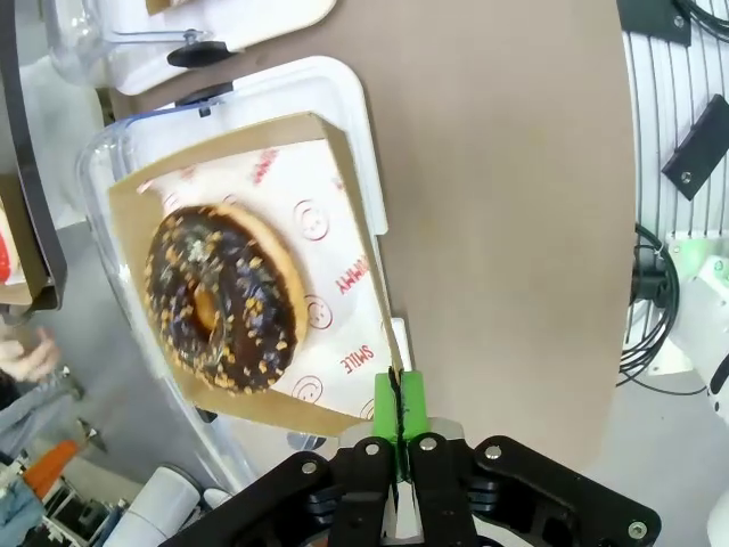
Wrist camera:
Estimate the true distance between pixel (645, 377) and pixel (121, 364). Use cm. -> 259.3 centimetres.
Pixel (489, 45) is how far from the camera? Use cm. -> 32.0 centimetres.
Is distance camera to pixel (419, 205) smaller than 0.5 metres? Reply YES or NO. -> YES.
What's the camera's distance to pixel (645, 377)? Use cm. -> 55.8 centimetres.
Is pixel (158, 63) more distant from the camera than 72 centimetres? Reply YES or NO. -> NO.
